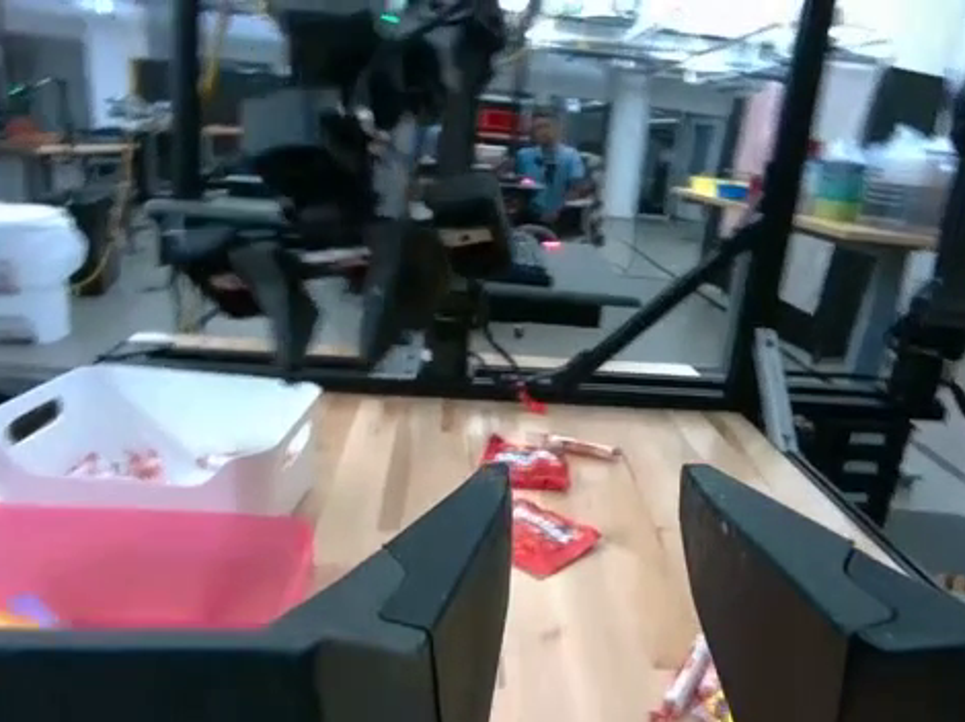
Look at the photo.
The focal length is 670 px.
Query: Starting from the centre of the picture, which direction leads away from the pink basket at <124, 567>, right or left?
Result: Right.
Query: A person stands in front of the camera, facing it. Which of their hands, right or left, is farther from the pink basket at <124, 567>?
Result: Left.
